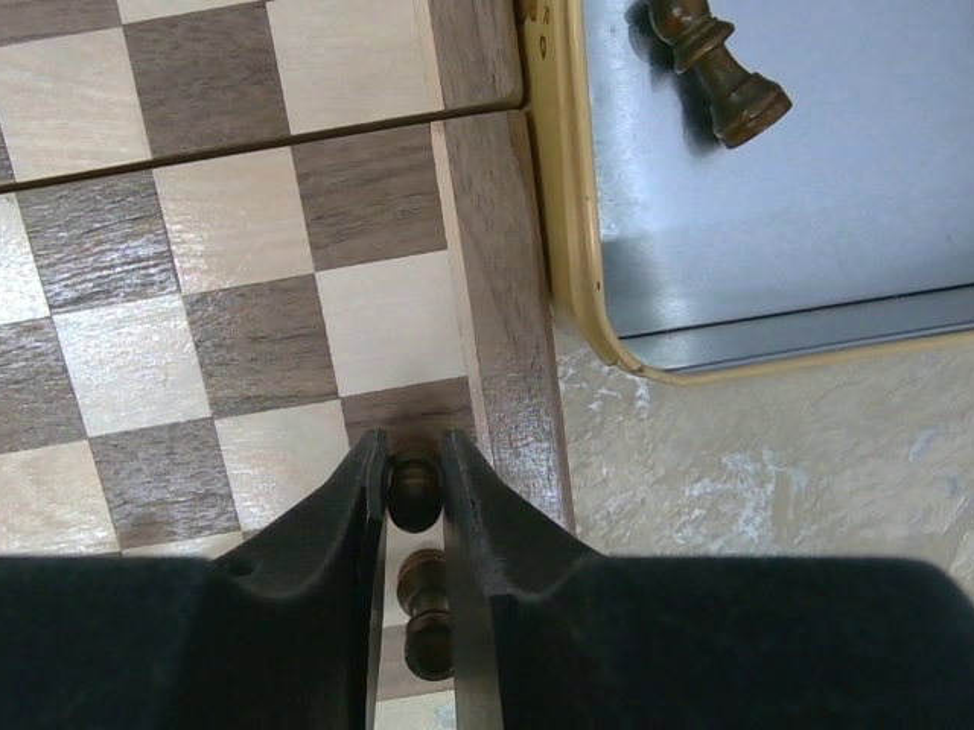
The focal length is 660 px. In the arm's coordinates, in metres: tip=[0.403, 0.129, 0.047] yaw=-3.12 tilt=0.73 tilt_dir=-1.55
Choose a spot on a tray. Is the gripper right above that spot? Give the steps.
Tray: pixel (846, 239)
Where the gripper would land: (414, 443)
Gap right in the picture ≈ 0.115 m
Gap up in the picture ≈ 0.046 m
Picture right, in the arm's axes = (cos(yaw), sin(yaw)) = (cos(-3.12), sin(-3.12)) = (-1.000, -0.022)
Picture up, in the arm's axes = (-sin(yaw), cos(yaw)) = (0.022, -1.000)
Move = gap right × picture right + gap up × picture up = 0.115 × (-1.000, -0.022) + 0.046 × (0.022, -1.000) = (-0.114, -0.049) m
Target = tip + move = (0.403, 0.129) + (-0.114, -0.049) = (0.289, 0.080) m
Distance to move = √((-0.114)² + (-0.049)²) = 0.124 m
Lined up (within 0.02 m)? 0.124 ≥ 0.02, so no
